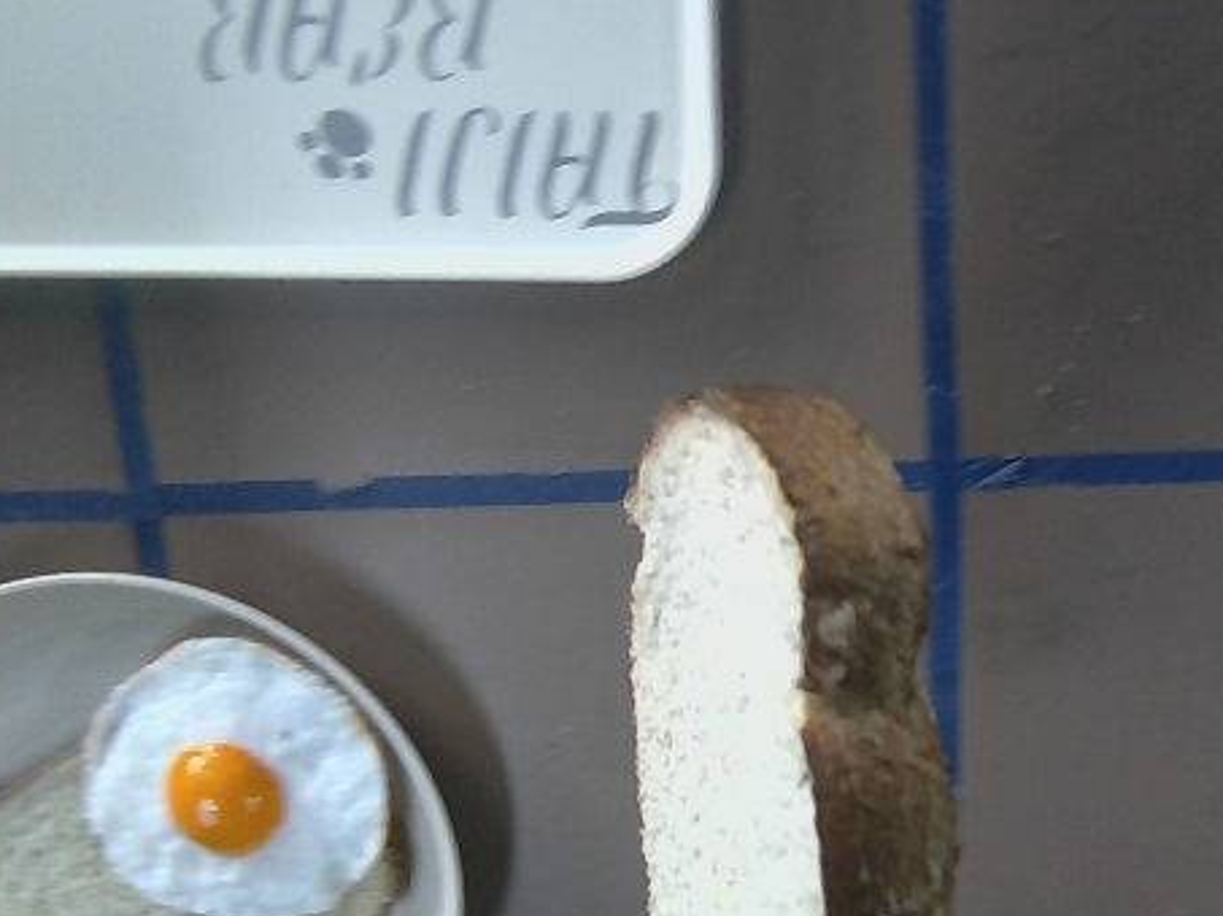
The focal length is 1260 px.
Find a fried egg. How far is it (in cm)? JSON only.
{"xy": [233, 766], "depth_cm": 36.4}
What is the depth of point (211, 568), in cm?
38.4
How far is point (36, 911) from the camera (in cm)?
38.6
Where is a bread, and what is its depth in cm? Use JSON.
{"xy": [795, 801], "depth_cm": 16.6}
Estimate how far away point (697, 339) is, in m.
0.366
